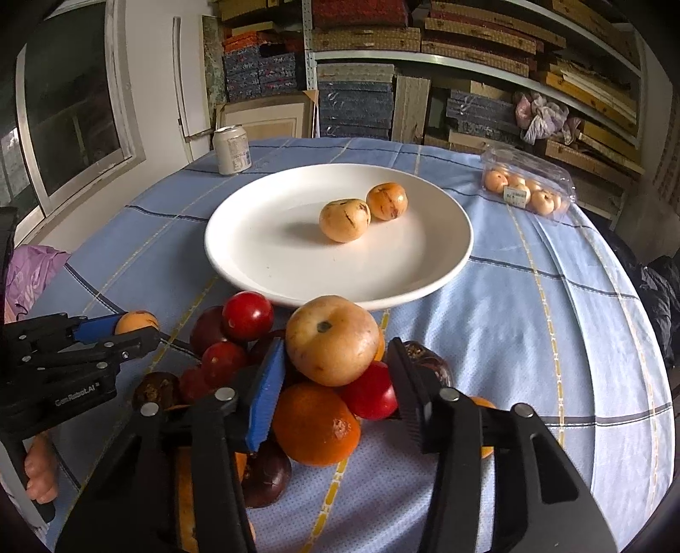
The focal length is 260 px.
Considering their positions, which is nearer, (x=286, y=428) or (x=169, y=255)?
(x=286, y=428)

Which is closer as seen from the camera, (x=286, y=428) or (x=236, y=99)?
(x=286, y=428)

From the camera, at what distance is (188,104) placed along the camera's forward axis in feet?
3.504

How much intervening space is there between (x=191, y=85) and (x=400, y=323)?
166.1 centimetres

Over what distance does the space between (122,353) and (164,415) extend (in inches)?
3.77

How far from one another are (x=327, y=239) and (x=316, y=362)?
0.542 feet

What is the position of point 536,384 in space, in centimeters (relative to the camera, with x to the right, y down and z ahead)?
(14.6, 7.6, 13.7)

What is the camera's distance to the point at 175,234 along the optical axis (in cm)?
29.3

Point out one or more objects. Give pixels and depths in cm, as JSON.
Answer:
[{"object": "tan fruit", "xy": [332, 340], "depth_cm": 10.6}]

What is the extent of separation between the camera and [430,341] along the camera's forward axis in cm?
17.5

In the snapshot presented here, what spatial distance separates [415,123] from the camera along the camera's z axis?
109.7 centimetres

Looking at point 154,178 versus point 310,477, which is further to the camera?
point 154,178

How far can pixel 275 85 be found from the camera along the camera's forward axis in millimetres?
1168

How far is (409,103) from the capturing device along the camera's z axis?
3.406ft

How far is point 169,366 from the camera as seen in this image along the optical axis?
0.527ft

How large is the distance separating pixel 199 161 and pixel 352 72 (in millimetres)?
985

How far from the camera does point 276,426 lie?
0.343 feet

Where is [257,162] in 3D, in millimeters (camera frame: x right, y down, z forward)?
(-157, -236, 471)
